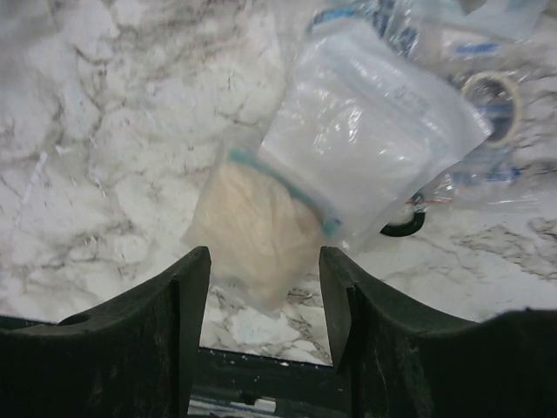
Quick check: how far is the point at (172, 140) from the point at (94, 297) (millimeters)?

Estimated: 180 millimeters.

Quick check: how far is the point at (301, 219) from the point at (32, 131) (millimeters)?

Estimated: 229 millimeters.

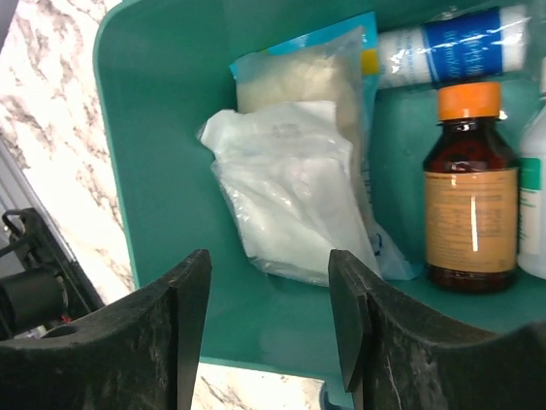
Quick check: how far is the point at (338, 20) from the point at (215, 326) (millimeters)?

Estimated: 170 millimeters.

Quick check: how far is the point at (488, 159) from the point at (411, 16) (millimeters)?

Estimated: 87 millimeters.

